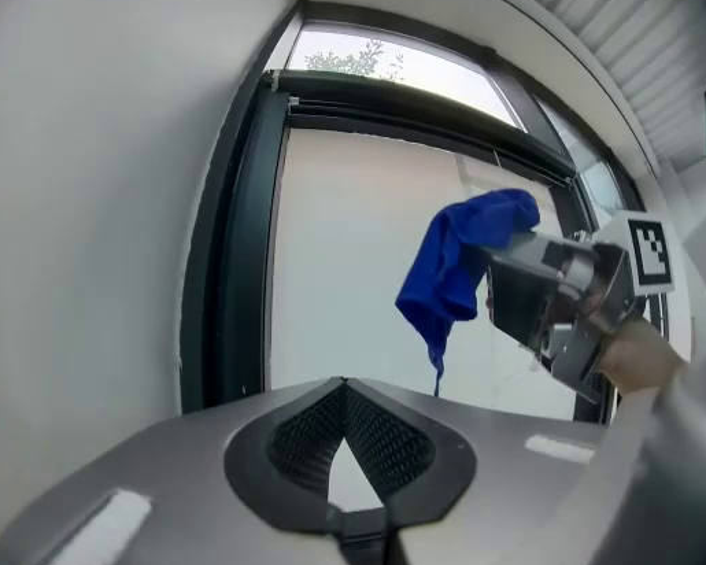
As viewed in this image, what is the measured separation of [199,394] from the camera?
6.69 inches

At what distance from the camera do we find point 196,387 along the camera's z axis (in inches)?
6.73

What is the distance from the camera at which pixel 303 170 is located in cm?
34.6

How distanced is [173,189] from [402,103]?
40.5cm

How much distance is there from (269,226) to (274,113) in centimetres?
20.8

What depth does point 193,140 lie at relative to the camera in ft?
0.591

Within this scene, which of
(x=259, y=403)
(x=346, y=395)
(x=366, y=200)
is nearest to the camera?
(x=259, y=403)

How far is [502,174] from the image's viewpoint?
1.502ft

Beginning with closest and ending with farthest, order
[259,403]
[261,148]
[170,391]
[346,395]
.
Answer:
[259,403] → [346,395] → [170,391] → [261,148]

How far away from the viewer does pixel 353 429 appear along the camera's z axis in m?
0.096

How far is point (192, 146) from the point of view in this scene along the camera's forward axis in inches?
7.10

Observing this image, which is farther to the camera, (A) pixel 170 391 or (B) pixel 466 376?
(B) pixel 466 376

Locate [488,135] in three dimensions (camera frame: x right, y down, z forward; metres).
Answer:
(0.308, -0.326, 0.359)

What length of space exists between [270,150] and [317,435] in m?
0.322

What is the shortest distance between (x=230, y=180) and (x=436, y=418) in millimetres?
314

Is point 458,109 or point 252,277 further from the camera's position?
point 458,109

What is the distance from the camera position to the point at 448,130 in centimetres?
34.8

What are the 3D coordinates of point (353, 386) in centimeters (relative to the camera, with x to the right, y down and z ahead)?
(0.0, 5.2, 9.7)

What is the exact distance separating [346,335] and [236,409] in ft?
0.800

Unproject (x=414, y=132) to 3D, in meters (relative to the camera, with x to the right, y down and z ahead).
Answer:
(0.128, -0.301, 0.354)

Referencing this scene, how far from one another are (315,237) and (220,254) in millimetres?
152

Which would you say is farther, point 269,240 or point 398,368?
point 398,368

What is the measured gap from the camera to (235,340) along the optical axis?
198mm
